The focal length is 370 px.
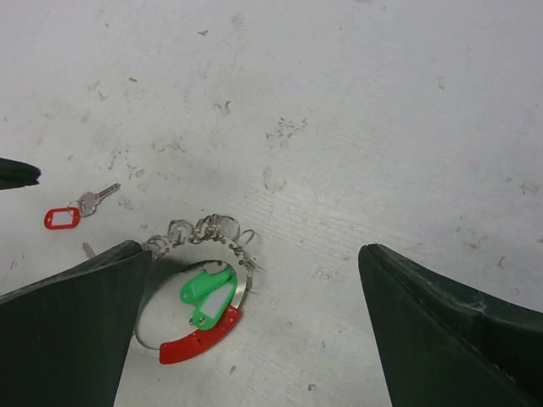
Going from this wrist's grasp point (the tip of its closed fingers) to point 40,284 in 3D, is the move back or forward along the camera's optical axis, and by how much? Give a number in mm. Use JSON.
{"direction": "back", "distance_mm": 57}

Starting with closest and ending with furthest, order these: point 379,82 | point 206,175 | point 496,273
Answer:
1. point 496,273
2. point 379,82
3. point 206,175

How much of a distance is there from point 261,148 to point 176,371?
201 mm

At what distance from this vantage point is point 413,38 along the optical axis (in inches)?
12.04

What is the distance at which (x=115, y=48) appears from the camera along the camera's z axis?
16.38 inches

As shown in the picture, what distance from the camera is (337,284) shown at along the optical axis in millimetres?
277

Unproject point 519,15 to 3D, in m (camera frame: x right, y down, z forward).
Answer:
(0.189, -0.143, 0.283)

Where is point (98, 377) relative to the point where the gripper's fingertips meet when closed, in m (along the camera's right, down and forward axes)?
(-0.040, 0.031, -0.048)

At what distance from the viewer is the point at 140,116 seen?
1.244 ft

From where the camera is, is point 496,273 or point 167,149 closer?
point 496,273

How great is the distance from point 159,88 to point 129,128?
52 millimetres

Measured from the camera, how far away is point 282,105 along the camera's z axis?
0.329m

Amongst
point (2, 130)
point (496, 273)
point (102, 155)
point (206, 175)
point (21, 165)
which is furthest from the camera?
point (2, 130)

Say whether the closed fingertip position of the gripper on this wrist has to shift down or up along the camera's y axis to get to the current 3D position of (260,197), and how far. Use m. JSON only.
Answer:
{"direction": "up", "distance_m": 0.023}

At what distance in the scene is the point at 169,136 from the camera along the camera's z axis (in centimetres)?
36.0

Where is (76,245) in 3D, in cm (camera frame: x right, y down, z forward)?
(-19.7, 4.2, 36.5)

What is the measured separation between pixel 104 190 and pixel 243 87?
174mm

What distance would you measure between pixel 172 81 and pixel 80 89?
0.128 metres

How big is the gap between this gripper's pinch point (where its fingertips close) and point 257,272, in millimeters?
154

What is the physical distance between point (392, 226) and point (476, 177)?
68mm

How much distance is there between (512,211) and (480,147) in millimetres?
50

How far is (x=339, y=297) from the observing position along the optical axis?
0.899 feet

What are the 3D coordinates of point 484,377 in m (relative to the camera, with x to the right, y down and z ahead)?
(0.039, 0.032, 0.068)

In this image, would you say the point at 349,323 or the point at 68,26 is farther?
the point at 68,26

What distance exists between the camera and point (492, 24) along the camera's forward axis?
0.946 ft

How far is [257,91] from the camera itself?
0.341 meters

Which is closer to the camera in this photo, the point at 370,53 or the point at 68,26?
the point at 370,53
